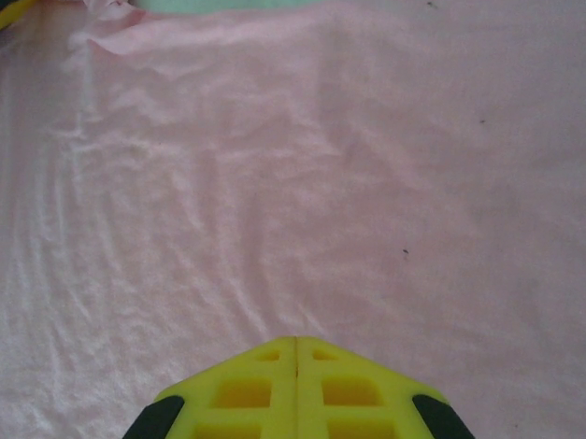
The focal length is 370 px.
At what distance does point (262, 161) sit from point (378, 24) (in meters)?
0.107

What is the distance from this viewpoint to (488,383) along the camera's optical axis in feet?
0.566

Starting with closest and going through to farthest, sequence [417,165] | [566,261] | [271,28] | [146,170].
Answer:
[566,261]
[417,165]
[271,28]
[146,170]

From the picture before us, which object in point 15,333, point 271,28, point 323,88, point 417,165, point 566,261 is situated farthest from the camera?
point 15,333

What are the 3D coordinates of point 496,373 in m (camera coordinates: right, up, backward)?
(0.096, -0.072, -0.172)

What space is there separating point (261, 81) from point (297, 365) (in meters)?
0.208

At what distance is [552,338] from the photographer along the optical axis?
166mm

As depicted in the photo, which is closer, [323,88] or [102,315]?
[323,88]

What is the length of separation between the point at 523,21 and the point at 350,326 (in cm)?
18.3

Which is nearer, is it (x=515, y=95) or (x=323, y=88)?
(x=515, y=95)

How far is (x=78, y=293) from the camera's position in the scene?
0.896ft

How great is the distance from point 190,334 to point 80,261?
0.114 meters

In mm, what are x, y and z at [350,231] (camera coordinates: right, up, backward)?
(32, -7, -206)

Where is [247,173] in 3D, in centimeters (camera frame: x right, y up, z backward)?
(-2.9, 3.0, -23.6)

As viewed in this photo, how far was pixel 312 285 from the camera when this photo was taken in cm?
21.0

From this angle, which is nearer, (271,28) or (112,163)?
(271,28)

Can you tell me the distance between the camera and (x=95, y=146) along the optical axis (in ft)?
0.952

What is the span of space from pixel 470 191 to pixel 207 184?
160 mm

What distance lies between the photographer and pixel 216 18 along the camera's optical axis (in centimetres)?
26.4

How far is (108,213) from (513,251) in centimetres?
26.5

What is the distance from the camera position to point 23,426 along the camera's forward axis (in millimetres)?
275

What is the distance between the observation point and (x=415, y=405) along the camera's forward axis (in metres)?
0.060

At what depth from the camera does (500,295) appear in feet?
0.576
